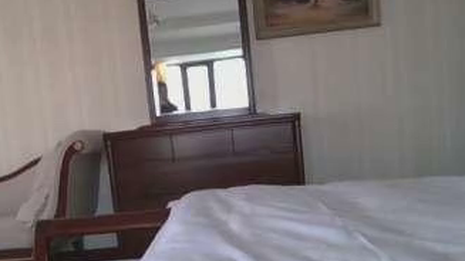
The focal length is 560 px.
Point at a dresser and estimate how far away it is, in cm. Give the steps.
Location: (159, 162)
Edge pixels: (110, 173), (300, 145)
Span in the image = sqrt((300 - 110)**2 + (173 - 145)**2) = 192 px
True span ~ 114.3 cm
Distance = focal length * true span / span in the image = 560 * 114.3 / 192 = 333.4 cm
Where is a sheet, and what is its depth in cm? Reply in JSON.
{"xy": [314, 254], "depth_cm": 87.8}
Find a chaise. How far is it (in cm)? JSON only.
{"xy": [2, 207], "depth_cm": 382.1}
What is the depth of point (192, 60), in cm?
370.1
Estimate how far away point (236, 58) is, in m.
3.68
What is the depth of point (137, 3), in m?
3.64
